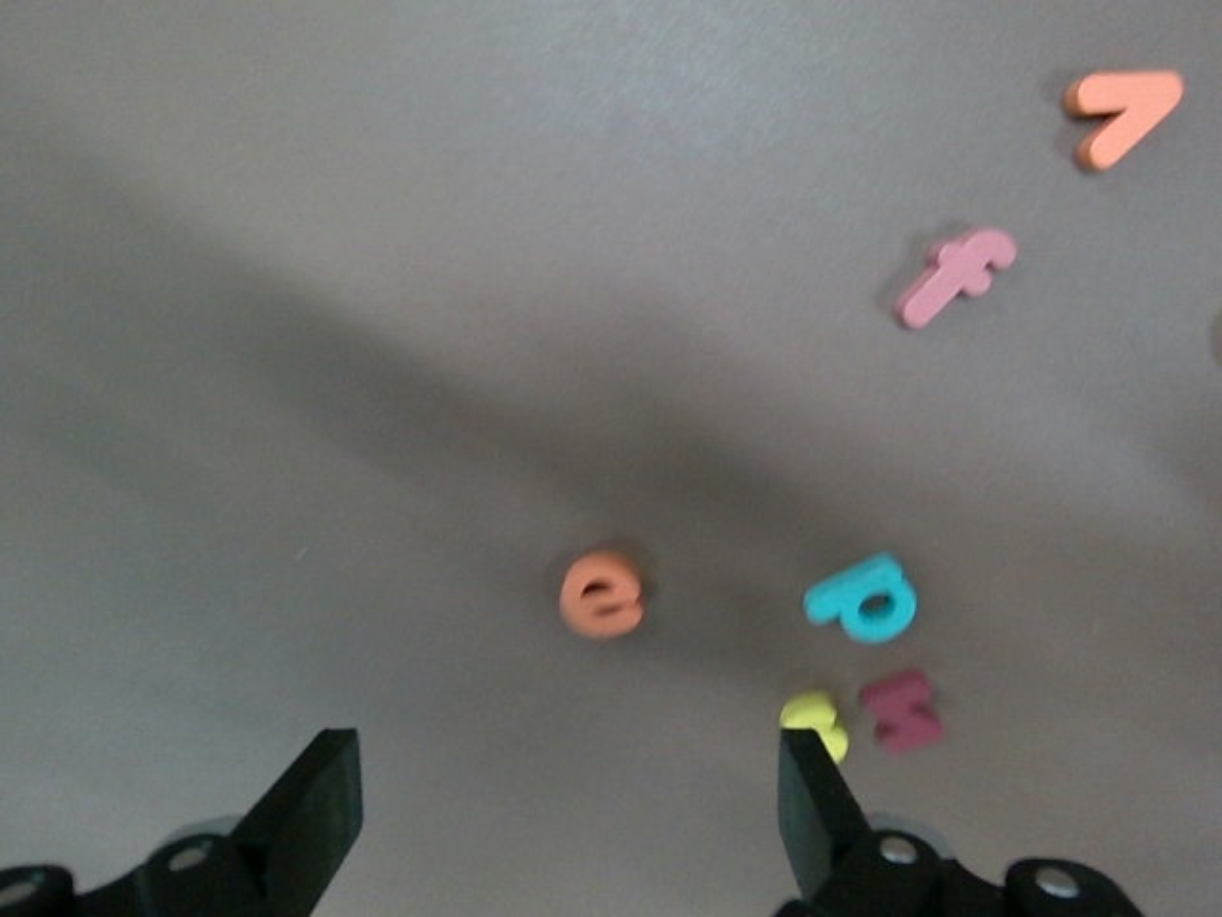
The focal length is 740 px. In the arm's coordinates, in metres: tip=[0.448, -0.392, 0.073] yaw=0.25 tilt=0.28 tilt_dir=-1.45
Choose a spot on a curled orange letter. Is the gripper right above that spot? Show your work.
Curled orange letter: at (600, 593)
Where the gripper would land: (591, 582)
Gap right in the image ≈ 0.002 m
Gap up in the image ≈ -0.005 m
Image right, in the arm's axes = (cos(yaw), sin(yaw)) = (cos(0.25), sin(0.25)) = (0.969, 0.247)
Image up, in the arm's axes = (-sin(yaw), cos(yaw)) = (-0.247, 0.969)
Move = gap right × image right + gap up × image up = 0.002 × (0.969, 0.247) + (-0.005) × (-0.247, 0.969) = (0.003, -0.004) m
New position = tip + move = (0.448, -0.392) + (0.003, -0.004) = (0.451, -0.396) m
Distance to move = √(0.003² + (-0.004)²) = 0.005 m
Lined up (within 0.02 m)? 0.005 < 0.02, so yes
